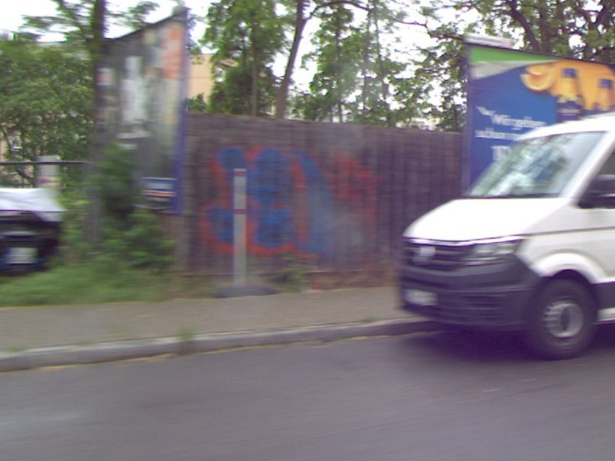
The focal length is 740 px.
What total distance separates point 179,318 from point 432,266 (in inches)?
109

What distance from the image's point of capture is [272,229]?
34.4 ft

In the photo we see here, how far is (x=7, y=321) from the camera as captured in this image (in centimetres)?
832

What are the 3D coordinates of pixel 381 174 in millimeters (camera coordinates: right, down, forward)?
(1098, -793, 10888)

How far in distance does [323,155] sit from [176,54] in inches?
91.2

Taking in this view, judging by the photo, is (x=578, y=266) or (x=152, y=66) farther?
(x=152, y=66)

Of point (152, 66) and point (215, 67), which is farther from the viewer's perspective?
point (215, 67)

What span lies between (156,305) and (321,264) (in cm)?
257

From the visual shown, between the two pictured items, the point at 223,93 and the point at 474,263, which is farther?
the point at 223,93

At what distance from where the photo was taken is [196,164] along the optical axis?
33.2 feet

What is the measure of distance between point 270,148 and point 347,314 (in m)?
3.04

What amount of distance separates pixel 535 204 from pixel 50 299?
5.85 metres

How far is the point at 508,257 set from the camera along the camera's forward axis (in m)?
6.49

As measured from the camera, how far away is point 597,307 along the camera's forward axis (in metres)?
6.52

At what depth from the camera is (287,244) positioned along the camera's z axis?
10514 mm

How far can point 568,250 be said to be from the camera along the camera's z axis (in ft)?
21.1

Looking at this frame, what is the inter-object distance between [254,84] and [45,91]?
1908 inches

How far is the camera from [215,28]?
31180 millimetres

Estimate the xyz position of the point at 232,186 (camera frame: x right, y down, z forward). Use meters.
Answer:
(-0.96, -0.57, 10.23)

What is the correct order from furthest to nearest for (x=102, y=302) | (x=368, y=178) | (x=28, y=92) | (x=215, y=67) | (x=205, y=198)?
(x=28, y=92)
(x=215, y=67)
(x=368, y=178)
(x=205, y=198)
(x=102, y=302)

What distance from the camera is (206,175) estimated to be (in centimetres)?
1009

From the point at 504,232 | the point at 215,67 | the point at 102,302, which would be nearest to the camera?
the point at 504,232

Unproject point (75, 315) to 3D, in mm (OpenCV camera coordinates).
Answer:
(-2402, 859, 8538)
